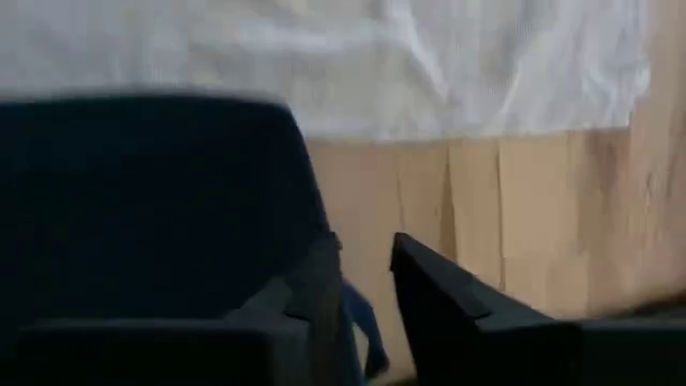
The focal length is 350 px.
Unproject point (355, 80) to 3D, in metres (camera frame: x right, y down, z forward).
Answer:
(0.008, -0.084, 0.258)

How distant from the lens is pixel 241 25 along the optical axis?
23.5 cm

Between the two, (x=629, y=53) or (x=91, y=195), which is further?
(x=629, y=53)

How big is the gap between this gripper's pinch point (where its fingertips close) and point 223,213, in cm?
15.5

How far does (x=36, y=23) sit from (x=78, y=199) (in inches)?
4.38

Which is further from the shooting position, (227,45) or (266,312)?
(227,45)

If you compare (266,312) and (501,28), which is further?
(501,28)

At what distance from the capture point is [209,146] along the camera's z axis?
224mm

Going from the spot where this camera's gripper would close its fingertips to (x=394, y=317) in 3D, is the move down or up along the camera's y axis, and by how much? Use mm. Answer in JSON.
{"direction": "down", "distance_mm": 91}

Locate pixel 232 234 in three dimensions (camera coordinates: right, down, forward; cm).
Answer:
(-7.6, 2.7, 23.7)

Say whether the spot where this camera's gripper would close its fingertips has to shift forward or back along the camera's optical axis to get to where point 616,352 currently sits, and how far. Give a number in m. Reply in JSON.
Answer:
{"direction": "back", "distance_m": 0.074}

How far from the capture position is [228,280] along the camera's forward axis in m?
0.24

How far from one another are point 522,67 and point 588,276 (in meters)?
0.22

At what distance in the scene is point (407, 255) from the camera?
8.8cm

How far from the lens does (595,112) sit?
0.30 metres

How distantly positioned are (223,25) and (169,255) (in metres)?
0.16

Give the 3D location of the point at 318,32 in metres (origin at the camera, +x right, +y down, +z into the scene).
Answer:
(-0.018, -0.115, 0.246)

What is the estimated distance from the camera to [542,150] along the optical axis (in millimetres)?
301

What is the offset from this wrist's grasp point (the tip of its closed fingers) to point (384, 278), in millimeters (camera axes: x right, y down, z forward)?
(24, 53, 188)

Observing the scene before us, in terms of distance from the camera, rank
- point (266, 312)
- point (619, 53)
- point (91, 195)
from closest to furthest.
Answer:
point (266, 312), point (91, 195), point (619, 53)

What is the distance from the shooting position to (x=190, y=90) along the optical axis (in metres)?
0.24

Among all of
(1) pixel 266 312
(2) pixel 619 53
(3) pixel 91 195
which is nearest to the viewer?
(1) pixel 266 312

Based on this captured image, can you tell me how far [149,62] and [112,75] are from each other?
1.00 inches

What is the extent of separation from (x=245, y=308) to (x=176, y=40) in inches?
8.95

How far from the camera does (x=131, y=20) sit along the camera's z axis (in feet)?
0.73

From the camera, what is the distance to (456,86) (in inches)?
10.80
